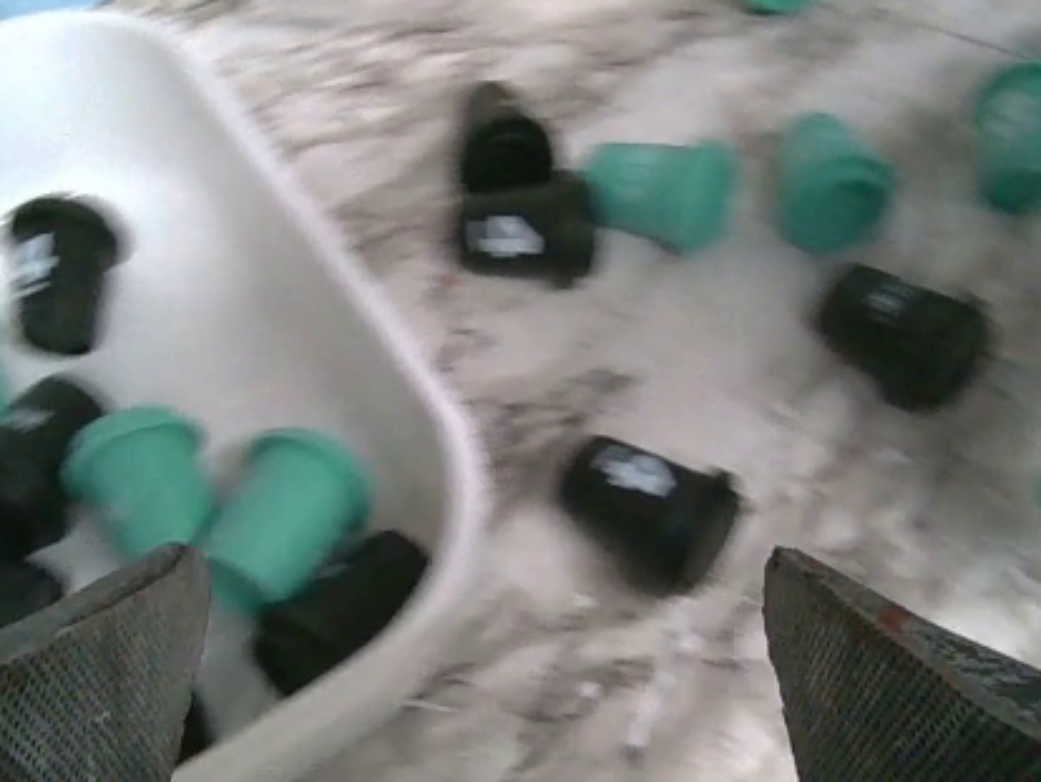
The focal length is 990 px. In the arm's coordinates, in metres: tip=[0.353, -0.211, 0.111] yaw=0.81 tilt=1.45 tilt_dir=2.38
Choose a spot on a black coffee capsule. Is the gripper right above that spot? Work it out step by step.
Black coffee capsule: pixel (662, 514)
Going straight down, the gripper lands at: (480, 758)
Error right in the picture ≈ 0.045 m
Error up in the picture ≈ 0.050 m
Picture right, in the arm's axes = (cos(yaw), sin(yaw)) = (cos(0.81), sin(0.81)) = (0.689, 0.724)
Picture up, in the arm's axes = (-sin(yaw), cos(yaw)) = (-0.724, 0.689)
Move = error right × picture right + error up × picture up = 0.045 × (0.689, 0.724) + 0.050 × (-0.724, 0.689) = (-0.005, 0.067) m
Goal = tip + move = (0.353, -0.211) + (-0.005, 0.067) = (0.348, -0.144) m
Distance to move = √((-0.005)² + 0.067²) = 0.067 m
Lined up (within 0.02 m)? 0.067 ≥ 0.02, so no
